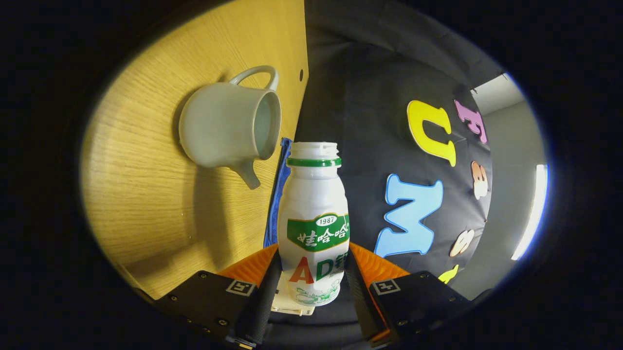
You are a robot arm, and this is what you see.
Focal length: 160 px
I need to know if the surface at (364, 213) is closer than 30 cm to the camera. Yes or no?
no
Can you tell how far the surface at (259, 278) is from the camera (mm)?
75 mm, roughly.
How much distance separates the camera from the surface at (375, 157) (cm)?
The camera is 42.8 cm from the surface at (375, 157).
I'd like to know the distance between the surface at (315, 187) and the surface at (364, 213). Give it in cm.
They're about 37.9 cm apart.
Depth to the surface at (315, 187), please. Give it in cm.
Around 8.6 cm.
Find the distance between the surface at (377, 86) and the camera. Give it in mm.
That's 441 mm.
